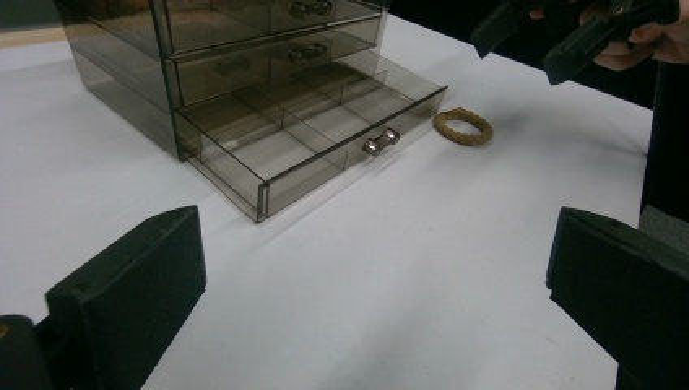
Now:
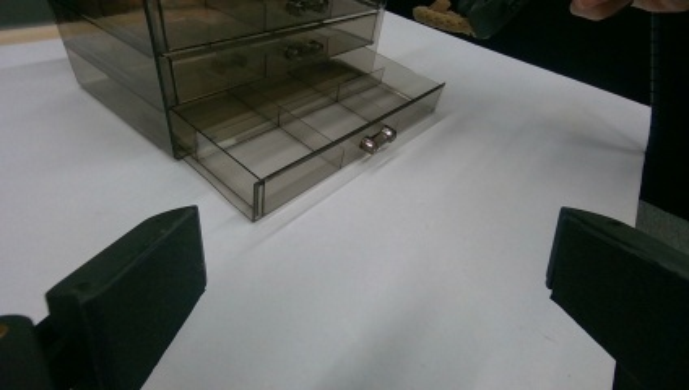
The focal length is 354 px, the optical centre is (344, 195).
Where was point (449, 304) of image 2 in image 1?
[451, 306]
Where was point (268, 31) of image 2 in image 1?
[273, 34]
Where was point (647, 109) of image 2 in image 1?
[649, 113]
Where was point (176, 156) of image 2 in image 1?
[180, 158]
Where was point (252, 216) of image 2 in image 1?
[256, 218]
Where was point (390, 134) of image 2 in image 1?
[393, 136]
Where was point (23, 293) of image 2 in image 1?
[26, 293]
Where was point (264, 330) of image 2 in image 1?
[267, 331]
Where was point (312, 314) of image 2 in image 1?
[316, 315]
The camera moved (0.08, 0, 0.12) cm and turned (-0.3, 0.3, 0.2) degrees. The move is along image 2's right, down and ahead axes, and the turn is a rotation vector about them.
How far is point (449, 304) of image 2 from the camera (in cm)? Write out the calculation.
Match in image 1: (451, 306)
Lens distortion: small
With the camera's turn undone = (451, 306) rotated by (0.3, -0.3, -0.2) degrees = (449, 303)
Disparity in y = 303 - 304 = -1 px, too small to triangulate
Depth by eye: about 19.0 cm
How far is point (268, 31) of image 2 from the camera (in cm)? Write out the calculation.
Match in image 1: (273, 34)
Lens distortion: small
With the camera's turn undone = (273, 34) rotated by (0.3, -0.3, -0.2) degrees = (270, 32)
Disparity in x = 270 - 268 = 2 px, too small to triangulate
Depth by eye: about 24.5 cm
